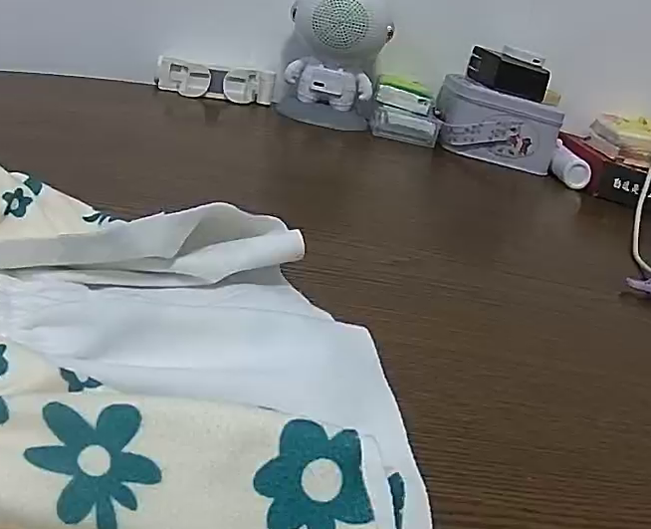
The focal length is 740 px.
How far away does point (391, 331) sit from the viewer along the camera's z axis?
1.017 ft

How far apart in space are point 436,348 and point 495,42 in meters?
0.48

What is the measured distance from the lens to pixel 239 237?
0.989 feet

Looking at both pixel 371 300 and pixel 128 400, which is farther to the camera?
pixel 371 300

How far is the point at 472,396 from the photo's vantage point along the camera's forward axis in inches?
10.86

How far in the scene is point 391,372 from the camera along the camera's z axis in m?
0.28

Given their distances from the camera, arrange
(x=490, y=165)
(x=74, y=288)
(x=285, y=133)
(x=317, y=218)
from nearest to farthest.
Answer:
(x=74, y=288) < (x=317, y=218) < (x=285, y=133) < (x=490, y=165)

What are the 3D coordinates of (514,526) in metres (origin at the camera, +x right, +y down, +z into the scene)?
(0.059, 0.077, 0.211)

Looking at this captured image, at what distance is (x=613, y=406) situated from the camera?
0.973ft

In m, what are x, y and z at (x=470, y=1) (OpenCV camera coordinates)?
(0.141, -0.256, 0.680)

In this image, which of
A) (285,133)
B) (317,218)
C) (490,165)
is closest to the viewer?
(317,218)

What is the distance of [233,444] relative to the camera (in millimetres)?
156

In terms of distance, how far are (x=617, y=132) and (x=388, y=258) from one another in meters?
0.40

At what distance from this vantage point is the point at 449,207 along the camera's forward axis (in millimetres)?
499

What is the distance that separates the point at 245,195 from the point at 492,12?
39.2 cm

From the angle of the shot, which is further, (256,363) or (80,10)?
(80,10)

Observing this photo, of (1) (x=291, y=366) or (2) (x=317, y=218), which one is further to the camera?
(2) (x=317, y=218)

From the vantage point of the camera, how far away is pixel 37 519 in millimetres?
143

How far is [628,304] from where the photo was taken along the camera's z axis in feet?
1.36

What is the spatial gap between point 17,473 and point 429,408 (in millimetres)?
155

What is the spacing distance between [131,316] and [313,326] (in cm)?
6.3

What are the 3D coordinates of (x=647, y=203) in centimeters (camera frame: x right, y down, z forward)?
(29.8, -6.6, 64.7)

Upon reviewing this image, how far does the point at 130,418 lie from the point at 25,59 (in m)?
0.60
